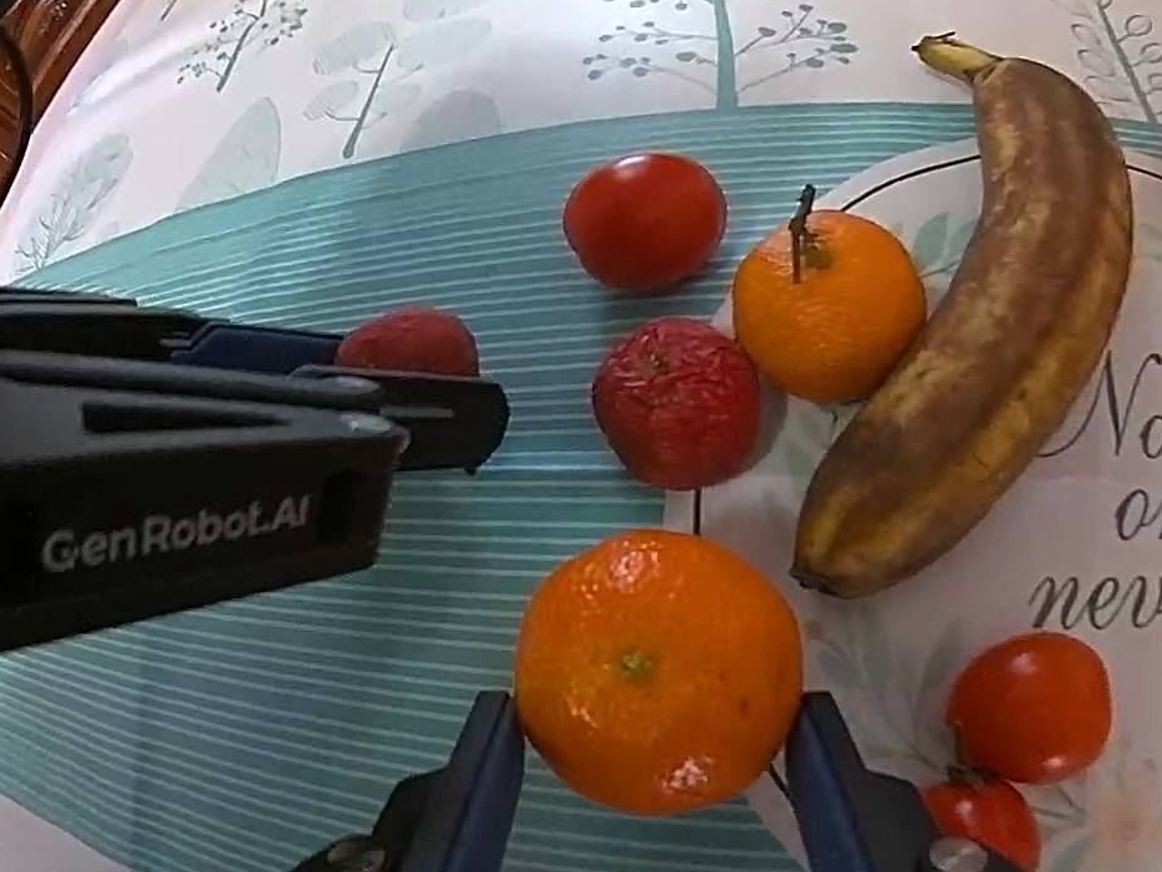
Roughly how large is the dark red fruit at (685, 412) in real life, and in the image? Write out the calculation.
Actual span ≈ 3.4 cm
Edge pixels: (637, 331), (726, 480)
Span in pixels = √((726 − 637)² + (480 − 331)²) = 174 px
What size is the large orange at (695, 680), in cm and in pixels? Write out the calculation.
Actual span ≈ 4.4 cm
Edge pixels: (516, 644), (799, 701)
Span in pixels = √((799 − 516)² + (701 − 644)²) = 289 px
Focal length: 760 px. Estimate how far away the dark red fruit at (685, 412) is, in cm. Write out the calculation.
Distance = focal length × actual span / span in pixels = 760 × 3.4 / 174 = 14.9 cm
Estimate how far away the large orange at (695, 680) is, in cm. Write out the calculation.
Distance = focal length × actual span / span in pixels = 760 × 4.4 / 289 = 11.6 cm
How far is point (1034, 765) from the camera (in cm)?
11.6
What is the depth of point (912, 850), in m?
0.079
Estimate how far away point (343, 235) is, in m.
0.212
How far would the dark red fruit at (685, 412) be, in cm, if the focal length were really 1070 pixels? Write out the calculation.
Distance = focal length × actual span / span in pixels = 1070 × 3.4 / 174 = 20.9 cm
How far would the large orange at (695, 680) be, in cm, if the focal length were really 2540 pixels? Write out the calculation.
Distance = focal length × actual span / span in pixels = 2540 × 4.4 / 289 = 38.7 cm
